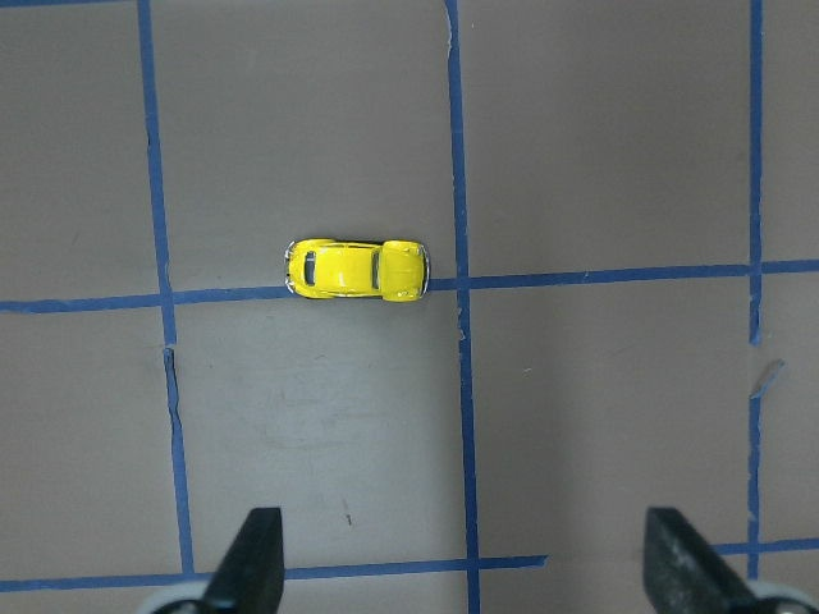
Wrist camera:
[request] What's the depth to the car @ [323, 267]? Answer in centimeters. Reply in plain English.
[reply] The car @ [323, 267] is at a depth of 44.7cm.
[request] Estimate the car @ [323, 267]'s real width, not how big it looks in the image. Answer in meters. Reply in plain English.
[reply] The breadth of the car @ [323, 267] is about 0.041m.
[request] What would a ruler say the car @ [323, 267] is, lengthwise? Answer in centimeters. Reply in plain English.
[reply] At full length, the car @ [323, 267] measures close to 11.3cm.
